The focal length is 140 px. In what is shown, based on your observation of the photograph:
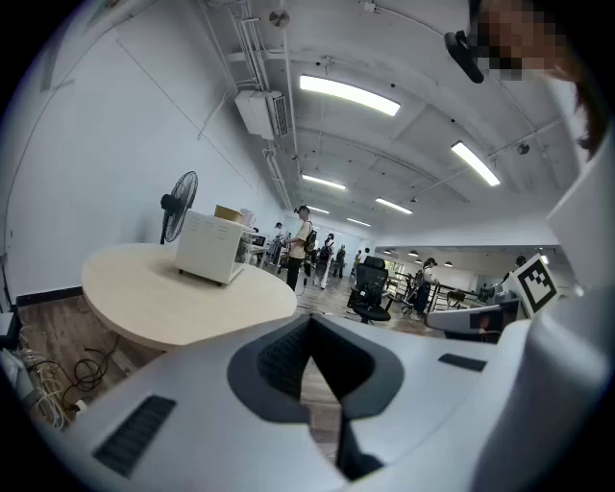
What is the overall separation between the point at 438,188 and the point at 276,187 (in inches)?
210.34

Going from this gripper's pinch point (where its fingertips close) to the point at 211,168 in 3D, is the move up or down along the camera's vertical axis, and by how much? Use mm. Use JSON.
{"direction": "up", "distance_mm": 1296}

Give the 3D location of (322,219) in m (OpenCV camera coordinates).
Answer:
(0.486, -0.937, 5.241)

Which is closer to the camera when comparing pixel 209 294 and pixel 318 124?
pixel 209 294

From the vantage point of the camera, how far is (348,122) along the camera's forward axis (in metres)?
2.078

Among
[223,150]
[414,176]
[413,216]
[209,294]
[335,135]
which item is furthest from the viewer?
[413,216]

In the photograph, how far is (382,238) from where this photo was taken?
4980 mm

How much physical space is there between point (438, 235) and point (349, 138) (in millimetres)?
3882

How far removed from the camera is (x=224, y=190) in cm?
247.1

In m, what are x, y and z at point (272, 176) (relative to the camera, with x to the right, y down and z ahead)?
(-1.069, -2.010, 3.930)

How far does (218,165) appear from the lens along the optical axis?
2.060 m

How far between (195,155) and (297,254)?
221.2 cm

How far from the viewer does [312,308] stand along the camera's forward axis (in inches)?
96.10

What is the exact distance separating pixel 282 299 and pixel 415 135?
122.28 inches

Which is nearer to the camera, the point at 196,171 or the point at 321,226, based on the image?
the point at 196,171

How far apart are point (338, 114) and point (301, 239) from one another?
2.309 meters

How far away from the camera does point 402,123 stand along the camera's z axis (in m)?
1.689

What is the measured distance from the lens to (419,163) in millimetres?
2357

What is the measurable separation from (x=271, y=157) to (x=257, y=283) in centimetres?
328.5

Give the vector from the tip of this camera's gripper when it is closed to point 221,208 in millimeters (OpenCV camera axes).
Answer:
(-353, -200, 402)

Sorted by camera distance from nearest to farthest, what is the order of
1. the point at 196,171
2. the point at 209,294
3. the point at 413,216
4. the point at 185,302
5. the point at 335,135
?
the point at 185,302, the point at 209,294, the point at 196,171, the point at 335,135, the point at 413,216

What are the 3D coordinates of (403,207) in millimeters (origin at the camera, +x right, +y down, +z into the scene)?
(2522, -1023, 3434)

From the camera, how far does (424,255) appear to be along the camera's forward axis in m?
4.531

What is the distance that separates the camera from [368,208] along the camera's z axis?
534.3cm

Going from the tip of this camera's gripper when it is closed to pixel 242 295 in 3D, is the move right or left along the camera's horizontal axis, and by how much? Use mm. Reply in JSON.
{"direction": "left", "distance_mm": 273}

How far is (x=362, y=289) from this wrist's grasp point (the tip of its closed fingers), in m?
2.031

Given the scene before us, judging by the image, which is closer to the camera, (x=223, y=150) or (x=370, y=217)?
(x=223, y=150)
